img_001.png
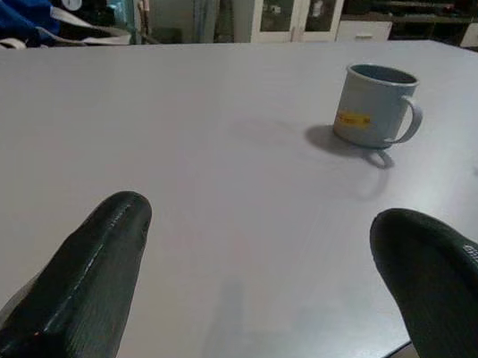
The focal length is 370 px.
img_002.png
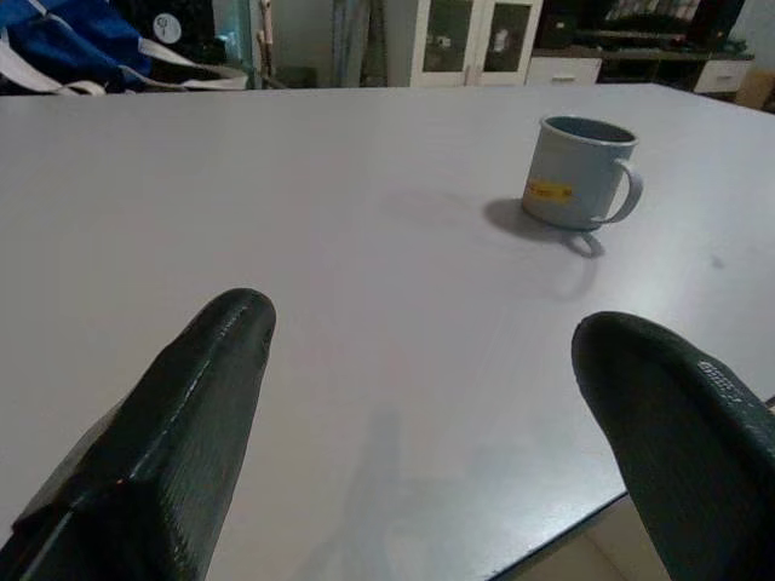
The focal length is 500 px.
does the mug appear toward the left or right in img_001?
Right
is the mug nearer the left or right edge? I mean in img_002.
Right
